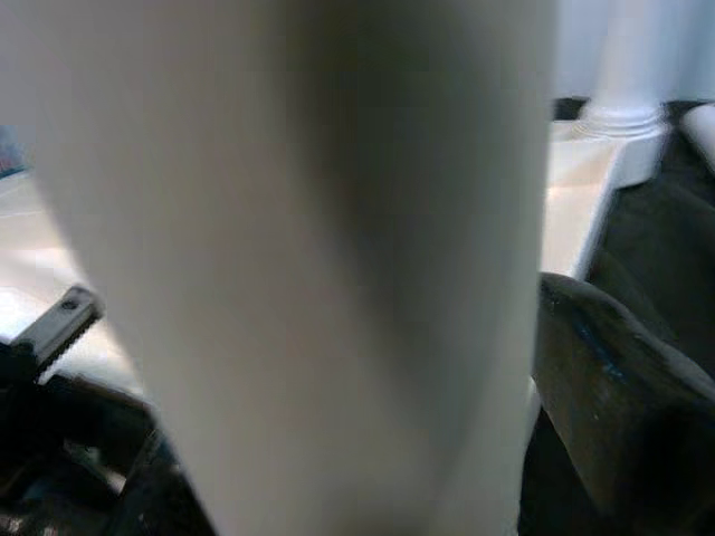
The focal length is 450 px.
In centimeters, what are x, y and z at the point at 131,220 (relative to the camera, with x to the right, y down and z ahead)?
(-4.8, -0.9, 9.5)

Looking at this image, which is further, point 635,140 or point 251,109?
point 635,140

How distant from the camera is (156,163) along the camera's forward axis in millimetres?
88

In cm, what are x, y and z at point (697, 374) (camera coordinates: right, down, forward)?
(4.9, 1.6, 6.6)

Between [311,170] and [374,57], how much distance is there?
0.079 feet

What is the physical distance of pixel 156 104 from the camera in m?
0.075

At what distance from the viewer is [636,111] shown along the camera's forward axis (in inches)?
17.74

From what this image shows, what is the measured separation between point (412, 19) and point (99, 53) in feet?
0.217

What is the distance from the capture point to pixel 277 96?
87 mm

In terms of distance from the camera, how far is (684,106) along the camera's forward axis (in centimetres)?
42.9

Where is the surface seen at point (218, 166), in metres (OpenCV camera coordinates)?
(-0.026, -0.017, 0.082)

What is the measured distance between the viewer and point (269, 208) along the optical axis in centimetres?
9.0

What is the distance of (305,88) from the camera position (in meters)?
0.085

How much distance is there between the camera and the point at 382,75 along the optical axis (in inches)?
3.45

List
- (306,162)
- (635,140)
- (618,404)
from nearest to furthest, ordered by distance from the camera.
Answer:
(618,404) < (306,162) < (635,140)

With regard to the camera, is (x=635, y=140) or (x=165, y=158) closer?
(x=165, y=158)

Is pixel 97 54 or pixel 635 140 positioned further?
pixel 635 140

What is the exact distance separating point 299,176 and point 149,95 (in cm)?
3.0

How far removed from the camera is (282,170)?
88mm

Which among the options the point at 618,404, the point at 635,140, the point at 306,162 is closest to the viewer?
the point at 618,404

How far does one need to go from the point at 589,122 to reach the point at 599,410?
1.620 feet

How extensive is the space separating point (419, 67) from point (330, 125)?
20mm
